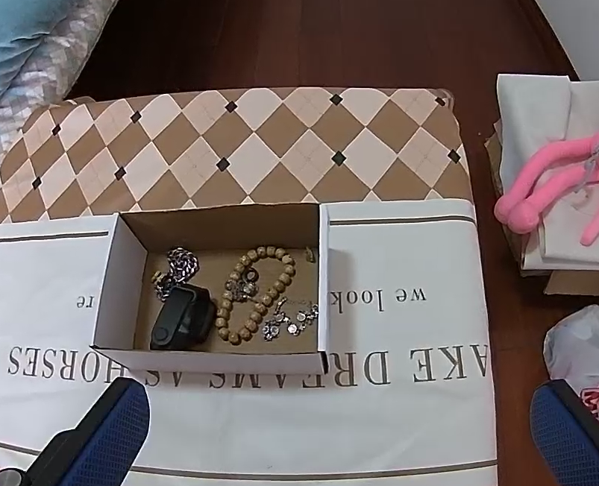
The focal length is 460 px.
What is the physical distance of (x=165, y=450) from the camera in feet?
1.12

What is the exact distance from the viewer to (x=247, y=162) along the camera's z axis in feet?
1.55

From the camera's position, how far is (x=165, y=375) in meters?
0.37

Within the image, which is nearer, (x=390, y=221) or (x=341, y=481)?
(x=341, y=481)

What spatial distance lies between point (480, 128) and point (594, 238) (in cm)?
49.5

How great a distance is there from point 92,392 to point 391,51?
1.17 m

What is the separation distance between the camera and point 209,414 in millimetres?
355

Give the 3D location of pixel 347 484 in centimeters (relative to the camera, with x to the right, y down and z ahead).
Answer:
(3.4, 18.6, 31.9)

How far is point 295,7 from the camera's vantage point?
1336 mm

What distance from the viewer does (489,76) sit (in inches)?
45.09

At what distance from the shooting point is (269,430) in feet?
1.13

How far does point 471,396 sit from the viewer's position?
0.34m

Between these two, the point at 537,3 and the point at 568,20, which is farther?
the point at 537,3

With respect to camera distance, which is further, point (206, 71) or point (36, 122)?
point (206, 71)

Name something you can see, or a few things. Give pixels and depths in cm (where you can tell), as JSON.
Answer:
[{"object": "wooden bead bracelet", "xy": [261, 297]}, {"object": "black watch", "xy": [183, 317], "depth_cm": 34.2}, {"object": "open cardboard box", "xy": [119, 274], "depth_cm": 36.8}, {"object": "checked cloth", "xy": [253, 147], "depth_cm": 48.0}, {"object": "silver chain", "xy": [183, 263]}]

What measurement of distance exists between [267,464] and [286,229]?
7.64 inches

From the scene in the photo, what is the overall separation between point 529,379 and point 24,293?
0.81 meters

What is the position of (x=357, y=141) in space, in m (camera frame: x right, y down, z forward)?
(0.060, -0.107, 0.472)
